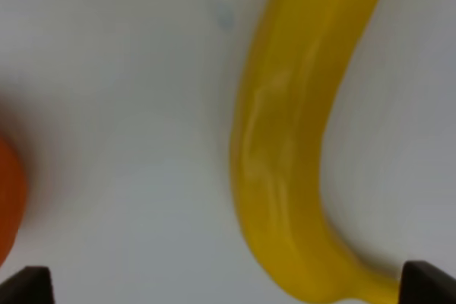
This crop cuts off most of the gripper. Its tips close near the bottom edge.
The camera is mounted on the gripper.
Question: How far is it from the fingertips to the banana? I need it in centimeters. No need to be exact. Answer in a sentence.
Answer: From the fingertips, the distance to the banana comes to 10 cm.

